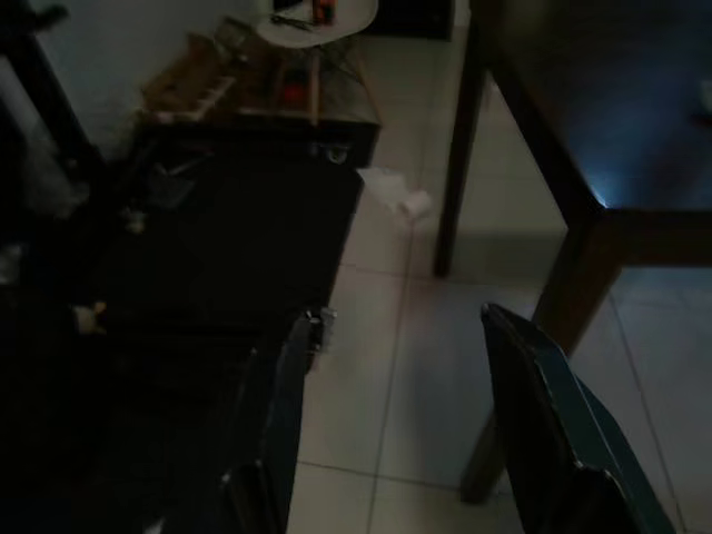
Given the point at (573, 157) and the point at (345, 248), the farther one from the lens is the point at (345, 248).
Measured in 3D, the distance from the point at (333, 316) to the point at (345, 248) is 11.9 in.
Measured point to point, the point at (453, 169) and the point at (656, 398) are 24.3 in apart.
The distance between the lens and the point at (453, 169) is 38.7 in.
